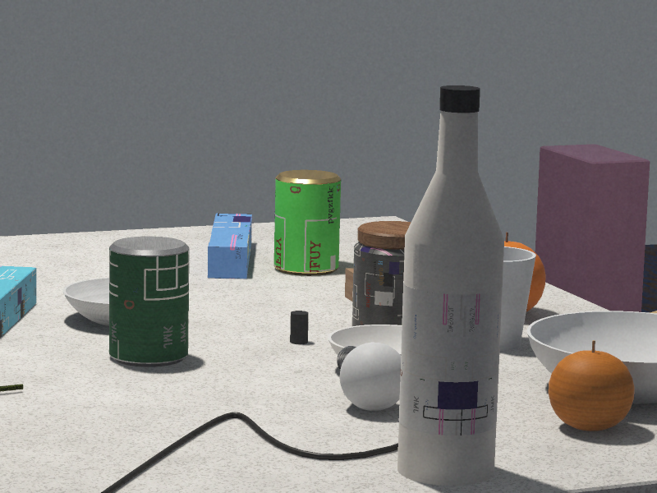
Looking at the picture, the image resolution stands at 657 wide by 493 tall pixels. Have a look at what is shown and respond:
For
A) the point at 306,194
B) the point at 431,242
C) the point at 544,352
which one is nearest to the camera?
the point at 431,242

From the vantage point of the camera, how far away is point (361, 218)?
259.9 cm

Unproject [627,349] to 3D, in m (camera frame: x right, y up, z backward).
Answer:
(0.280, -0.097, -1.878)

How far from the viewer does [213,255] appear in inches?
87.49

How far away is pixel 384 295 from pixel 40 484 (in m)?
0.54

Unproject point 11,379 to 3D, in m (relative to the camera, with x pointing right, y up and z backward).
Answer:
(-0.284, -0.119, -1.797)

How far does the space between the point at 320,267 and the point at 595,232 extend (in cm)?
274.0

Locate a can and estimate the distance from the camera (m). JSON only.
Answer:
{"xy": [149, 301], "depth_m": 1.834}

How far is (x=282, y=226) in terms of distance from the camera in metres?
2.25

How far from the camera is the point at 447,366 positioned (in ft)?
4.96

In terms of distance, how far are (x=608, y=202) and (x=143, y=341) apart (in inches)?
125.48

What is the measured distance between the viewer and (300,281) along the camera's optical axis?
7.295 feet

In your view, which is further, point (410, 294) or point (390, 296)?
point (390, 296)

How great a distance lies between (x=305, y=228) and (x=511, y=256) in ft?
1.09

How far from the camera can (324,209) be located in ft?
7.34

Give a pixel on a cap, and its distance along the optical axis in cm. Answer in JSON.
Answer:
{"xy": [299, 327], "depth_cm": 194.2}

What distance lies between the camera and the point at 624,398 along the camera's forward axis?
1658mm

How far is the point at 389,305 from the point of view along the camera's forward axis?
76.97 inches

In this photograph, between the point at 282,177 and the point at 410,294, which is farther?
the point at 282,177
